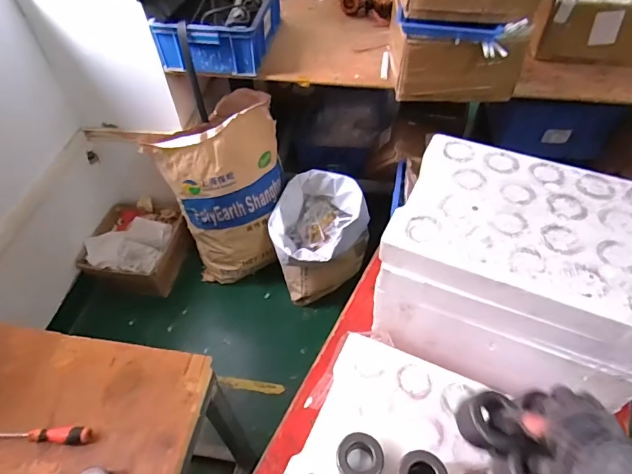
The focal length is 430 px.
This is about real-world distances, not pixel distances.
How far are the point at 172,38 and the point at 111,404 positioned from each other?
951 mm

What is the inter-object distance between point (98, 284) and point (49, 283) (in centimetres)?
17.0

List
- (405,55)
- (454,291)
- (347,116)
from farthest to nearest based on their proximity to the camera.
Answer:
(347,116) → (405,55) → (454,291)

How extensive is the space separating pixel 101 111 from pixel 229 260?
2.224ft

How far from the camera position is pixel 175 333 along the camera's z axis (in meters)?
1.628

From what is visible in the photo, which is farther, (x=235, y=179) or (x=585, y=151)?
(x=585, y=151)

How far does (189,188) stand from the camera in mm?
1375

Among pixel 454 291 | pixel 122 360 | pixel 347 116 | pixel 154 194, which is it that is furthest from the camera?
pixel 347 116

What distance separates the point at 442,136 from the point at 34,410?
0.889 meters

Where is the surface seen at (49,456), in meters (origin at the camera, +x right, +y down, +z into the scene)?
(-0.457, 0.375, 0.743)

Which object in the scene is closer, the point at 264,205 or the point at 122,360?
the point at 122,360

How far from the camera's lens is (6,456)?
744 millimetres

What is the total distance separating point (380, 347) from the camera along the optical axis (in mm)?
704

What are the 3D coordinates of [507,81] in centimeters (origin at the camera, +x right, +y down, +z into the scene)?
(48.8, -39.6, 110.6)

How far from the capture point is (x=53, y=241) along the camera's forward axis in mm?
1473

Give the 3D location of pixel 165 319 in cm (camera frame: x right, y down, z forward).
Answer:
(-56.3, 30.9, 162.0)

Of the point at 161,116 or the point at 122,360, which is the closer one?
the point at 122,360

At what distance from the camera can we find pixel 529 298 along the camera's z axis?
0.557 metres

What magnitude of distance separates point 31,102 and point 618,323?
1.561 metres

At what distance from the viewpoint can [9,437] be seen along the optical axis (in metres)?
0.767

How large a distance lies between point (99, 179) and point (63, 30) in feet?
1.781

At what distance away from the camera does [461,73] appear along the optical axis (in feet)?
3.614

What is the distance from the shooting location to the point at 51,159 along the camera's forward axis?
1431 millimetres
